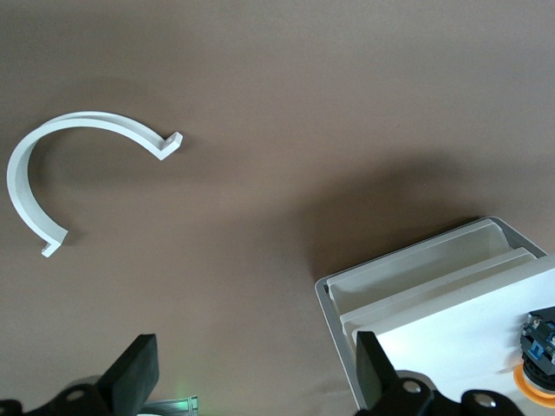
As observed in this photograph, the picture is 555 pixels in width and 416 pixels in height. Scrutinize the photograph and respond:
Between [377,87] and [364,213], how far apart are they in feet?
0.520

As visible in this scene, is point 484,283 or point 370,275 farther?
point 370,275

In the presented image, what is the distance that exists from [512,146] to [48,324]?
646 mm

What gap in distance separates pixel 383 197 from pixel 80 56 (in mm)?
357

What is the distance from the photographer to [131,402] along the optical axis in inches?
4.83

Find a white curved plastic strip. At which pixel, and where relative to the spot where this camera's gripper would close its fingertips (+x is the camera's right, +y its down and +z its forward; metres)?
[18,173], offset (-0.237, -0.098, 0.151)

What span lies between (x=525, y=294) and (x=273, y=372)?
0.413m

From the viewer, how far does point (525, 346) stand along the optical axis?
37.6cm

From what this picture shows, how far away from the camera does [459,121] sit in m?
0.394

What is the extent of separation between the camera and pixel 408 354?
1.201 ft

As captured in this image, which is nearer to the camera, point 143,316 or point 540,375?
point 540,375

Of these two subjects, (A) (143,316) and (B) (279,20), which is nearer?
(B) (279,20)

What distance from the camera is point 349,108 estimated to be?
0.360m

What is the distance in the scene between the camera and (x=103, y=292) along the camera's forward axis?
42.7 cm

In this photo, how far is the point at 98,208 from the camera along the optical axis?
1.198ft

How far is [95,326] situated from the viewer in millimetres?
454

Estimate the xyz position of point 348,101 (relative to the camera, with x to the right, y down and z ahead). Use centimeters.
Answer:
(7.2, -11.6, 35.5)

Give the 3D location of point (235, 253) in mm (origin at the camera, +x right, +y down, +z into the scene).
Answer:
(-58, 54, 434)
